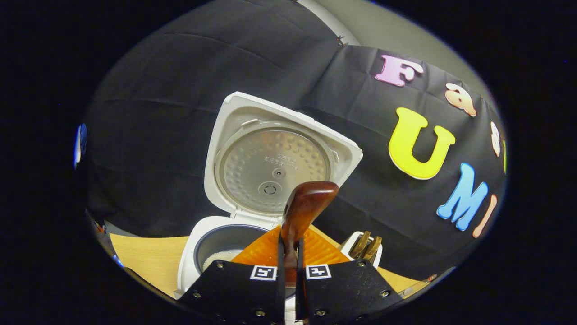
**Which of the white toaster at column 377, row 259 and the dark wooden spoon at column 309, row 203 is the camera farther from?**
The white toaster.

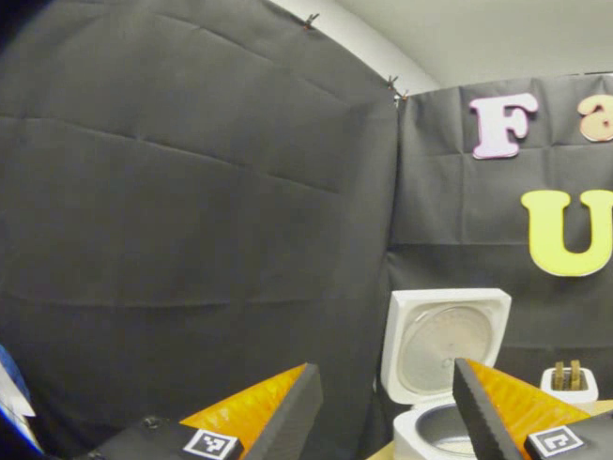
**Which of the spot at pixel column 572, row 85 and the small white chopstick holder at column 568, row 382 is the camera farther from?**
The spot at pixel column 572, row 85.

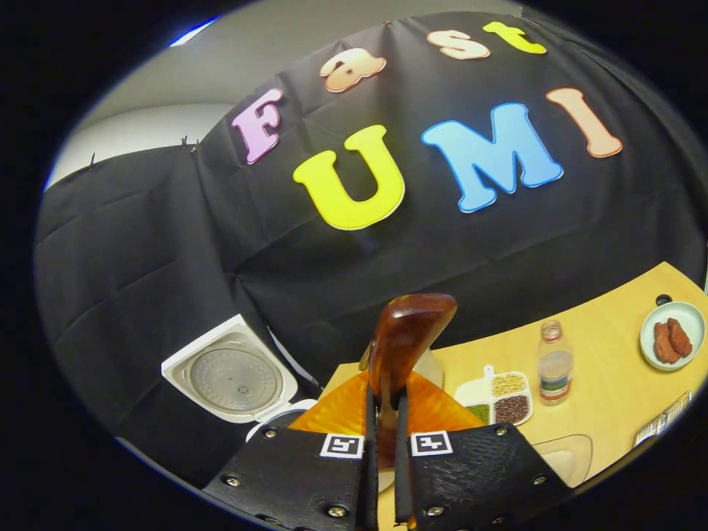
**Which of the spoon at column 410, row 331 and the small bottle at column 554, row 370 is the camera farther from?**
The small bottle.

